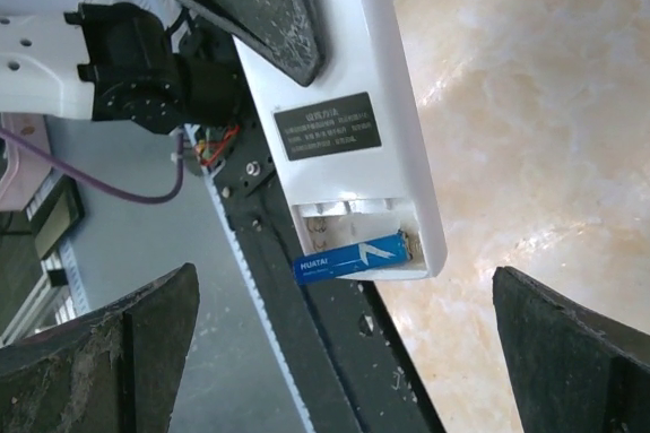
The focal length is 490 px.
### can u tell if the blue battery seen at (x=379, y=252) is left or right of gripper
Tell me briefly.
Right, judging by the image.

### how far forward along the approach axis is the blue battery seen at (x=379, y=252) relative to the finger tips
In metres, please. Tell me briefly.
Around 0.017 metres forward.

